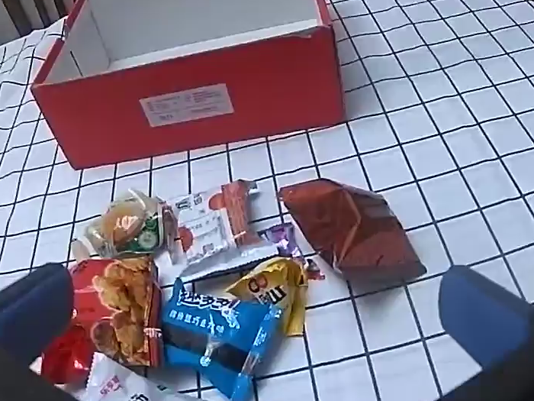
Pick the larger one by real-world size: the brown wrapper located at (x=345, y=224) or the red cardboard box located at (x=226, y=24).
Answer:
The red cardboard box
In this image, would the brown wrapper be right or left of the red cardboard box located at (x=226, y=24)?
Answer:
Right
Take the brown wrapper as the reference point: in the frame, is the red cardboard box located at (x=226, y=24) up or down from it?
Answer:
Up
